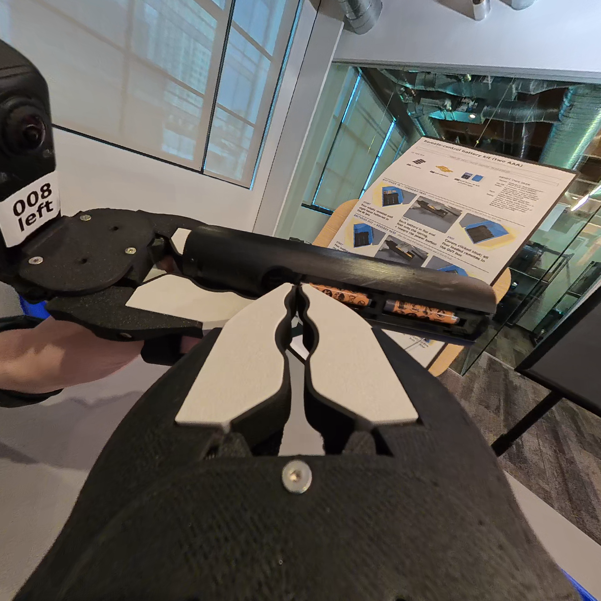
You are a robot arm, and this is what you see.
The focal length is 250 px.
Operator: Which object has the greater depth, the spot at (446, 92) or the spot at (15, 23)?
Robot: the spot at (446, 92)
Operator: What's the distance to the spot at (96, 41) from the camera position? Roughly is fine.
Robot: 1.9m
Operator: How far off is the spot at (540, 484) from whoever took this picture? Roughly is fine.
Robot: 1.6m
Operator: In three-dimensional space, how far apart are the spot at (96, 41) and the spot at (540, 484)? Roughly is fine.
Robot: 4.3m
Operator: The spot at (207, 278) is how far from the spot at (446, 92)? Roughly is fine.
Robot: 4.3m
